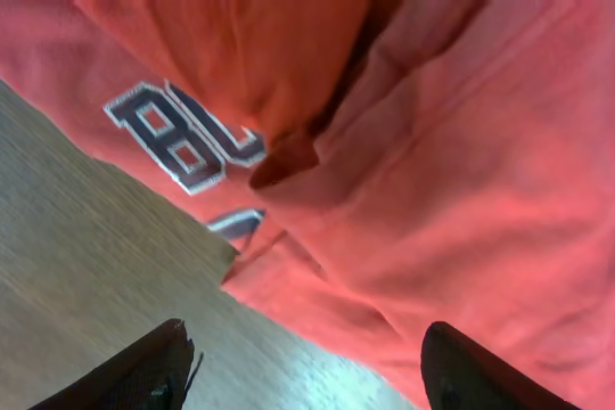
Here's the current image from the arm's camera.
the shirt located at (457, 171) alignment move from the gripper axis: Right: 4.8 centimetres; up: 3.2 centimetres.
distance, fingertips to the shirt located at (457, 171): 7.0 centimetres.
